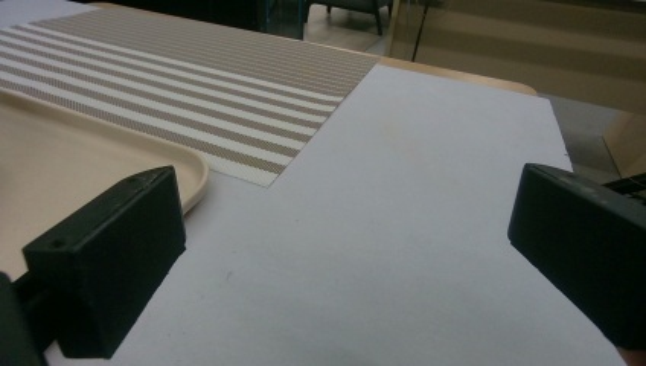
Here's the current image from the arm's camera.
Question: what's the real distance the spot at 316,270 to the spot at 587,188
Report lengths in inches. Answer in JSON.
Answer: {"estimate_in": 4.8}

Question: Estimate the distance between the camera and the spot at 459,253. Report lengths in inches. Answer in JSON.
Answer: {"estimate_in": 7.1}

Question: How far back from the lens is the spot at 316,270? Report lengths in inches. Answer in JSON.
Answer: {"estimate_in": 6.5}

